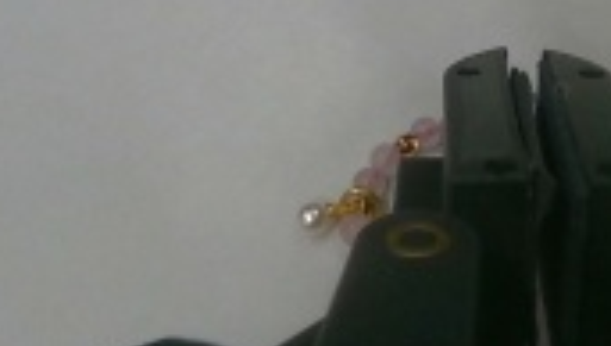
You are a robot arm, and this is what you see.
Operator: Give me the depth of the spot at (x=80, y=58). Report lengths in meters. No need to be exact.
Robot: That's 0.13 m.
Operator: Give me the depth of the spot at (x=326, y=158). Report lengths in meters. No need to be exact.
Robot: That's 0.12 m.
Operator: Give me the depth of the spot at (x=201, y=112). Report lengths in meters. No need to be exact.
Robot: That's 0.12 m.
Operator: Give me the depth of the spot at (x=126, y=19). Report lengths in meters. No need to be exact.
Robot: That's 0.13 m.
Operator: Give me the depth of the spot at (x=58, y=304). Report lengths in meters. No need to be exact.
Robot: That's 0.12 m.
Operator: Give me the depth of the spot at (x=366, y=201). Report lengths in meters. No need to be exact.
Robot: That's 0.11 m.
Operator: Camera-to-spot at (x=348, y=144) range (meters)? No need to be exact.
Robot: Maybe 0.12 m.
